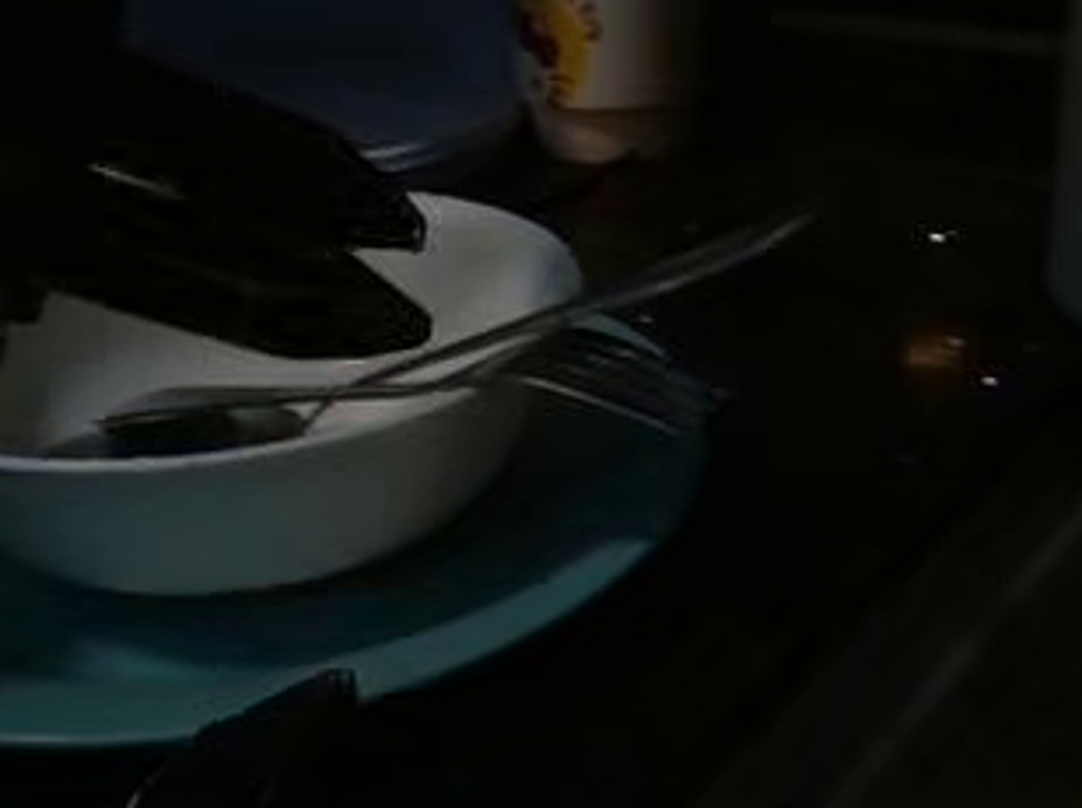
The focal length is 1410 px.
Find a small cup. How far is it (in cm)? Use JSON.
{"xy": [604, 36], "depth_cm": 55.7}
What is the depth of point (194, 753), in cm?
8.9
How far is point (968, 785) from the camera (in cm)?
34.4
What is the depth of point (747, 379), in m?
0.399
